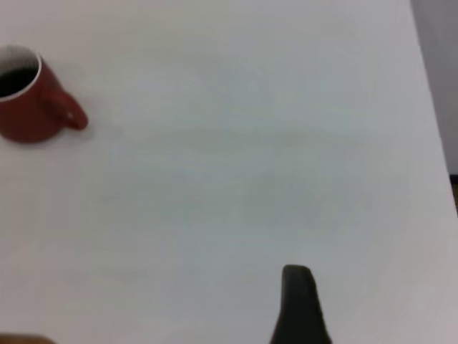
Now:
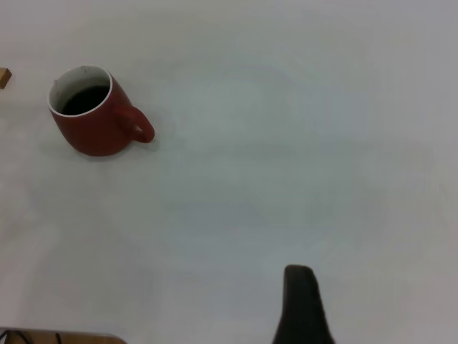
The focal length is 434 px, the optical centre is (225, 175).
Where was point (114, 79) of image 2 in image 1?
[44, 62]
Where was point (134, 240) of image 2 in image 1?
[64, 232]
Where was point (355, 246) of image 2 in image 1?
[289, 237]
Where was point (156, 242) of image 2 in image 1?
[88, 234]
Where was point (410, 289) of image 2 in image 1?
[339, 278]
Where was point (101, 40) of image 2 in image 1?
[32, 19]
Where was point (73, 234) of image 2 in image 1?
out of view
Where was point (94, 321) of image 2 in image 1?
[18, 317]
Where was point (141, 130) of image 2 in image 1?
[73, 117]
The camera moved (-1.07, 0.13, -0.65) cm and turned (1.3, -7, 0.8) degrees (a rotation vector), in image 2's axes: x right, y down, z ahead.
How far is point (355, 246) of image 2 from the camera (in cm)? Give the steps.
In image 1: (289, 237)
Lens distortion: small
With the camera's turn undone = (289, 237) rotated by (-1.3, 7, -0.8) degrees = (346, 248)
Shift in x = 346 − 355 = -9 px, too small to triangulate
Depth ≈ 47.9 cm
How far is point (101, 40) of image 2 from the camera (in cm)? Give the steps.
In image 1: (32, 19)
Lens distortion: small
With the camera's turn undone = (32, 19) rotated by (-1.3, 7, -0.8) degrees = (92, 39)
Shift in x = 92 − 101 = -9 px, too small to triangulate
Depth ≈ 67.2 cm
